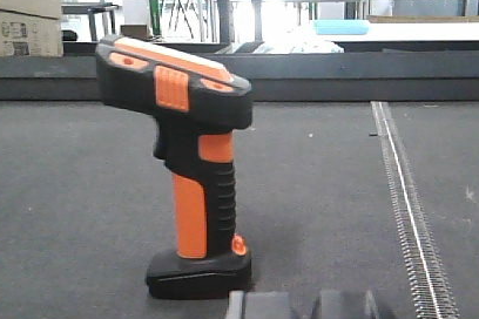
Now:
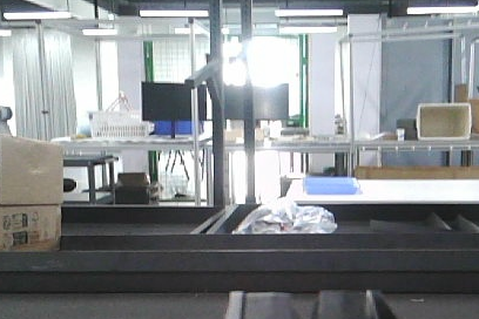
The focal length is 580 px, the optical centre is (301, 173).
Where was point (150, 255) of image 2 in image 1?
hidden
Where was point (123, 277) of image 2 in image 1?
hidden
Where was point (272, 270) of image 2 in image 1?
[281, 77]
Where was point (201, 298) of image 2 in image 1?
hidden
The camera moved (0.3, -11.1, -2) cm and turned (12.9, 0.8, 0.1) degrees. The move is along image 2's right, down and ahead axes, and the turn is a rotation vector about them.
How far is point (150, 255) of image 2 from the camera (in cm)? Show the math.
Same point in image 1: hidden, so can't triangulate
Depth by eye ≈ 105.4 cm
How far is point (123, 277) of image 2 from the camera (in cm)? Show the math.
Same point in image 1: hidden, so can't triangulate
Depth by eye ≈ 106.3 cm
